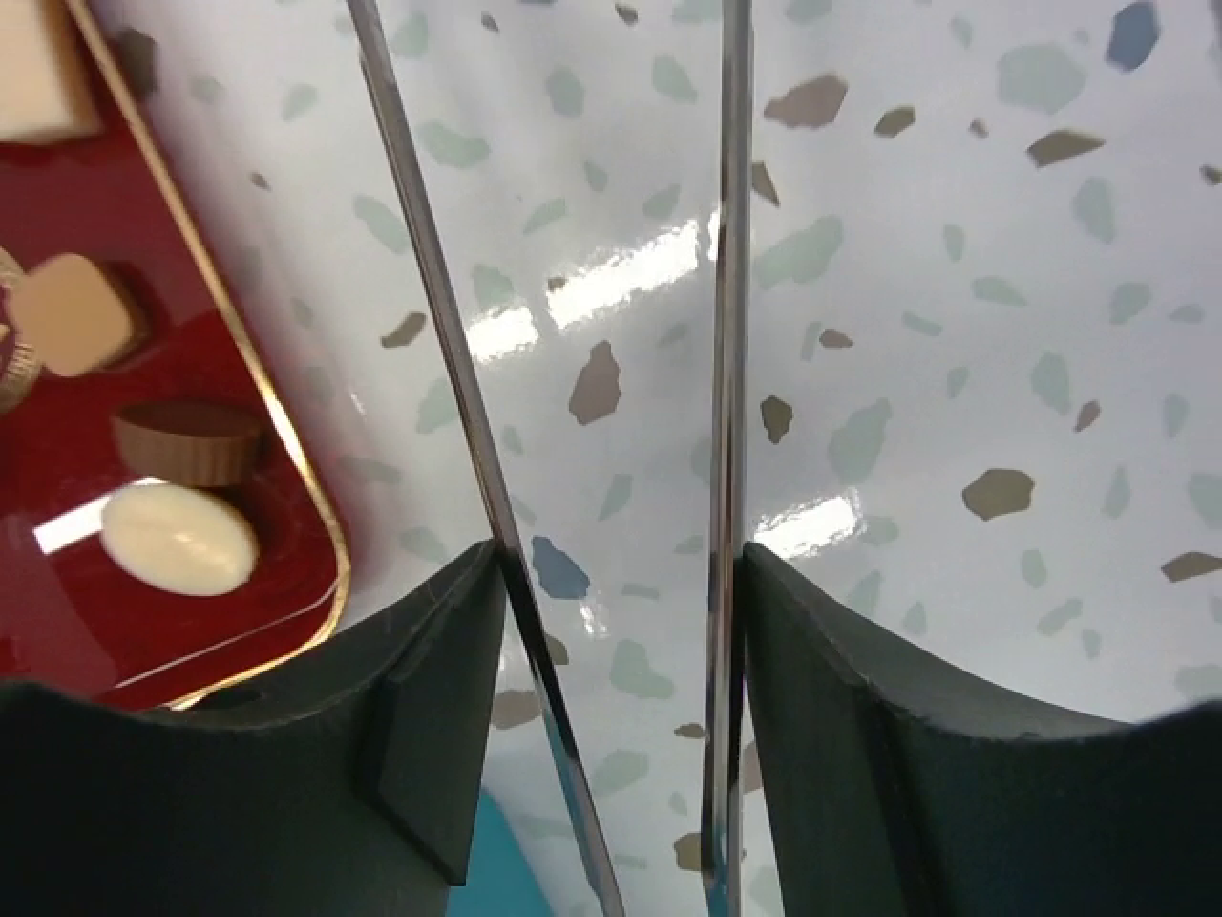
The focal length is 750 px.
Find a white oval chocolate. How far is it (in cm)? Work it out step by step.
Position in the image: (180, 539)
Opposite edges: (102, 520), (257, 559)
Apparent size = √((257 - 102)² + (559 - 520)²) = 160 px
True size ≈ 4.0 cm
Distance from the camera = focal length × true size / apparent size = 750 × 4.0 / 160 = 18.8 cm
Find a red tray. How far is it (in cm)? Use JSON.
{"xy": [86, 631], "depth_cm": 21.8}
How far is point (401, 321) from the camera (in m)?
0.20
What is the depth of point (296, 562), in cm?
21.1
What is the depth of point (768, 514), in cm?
20.8
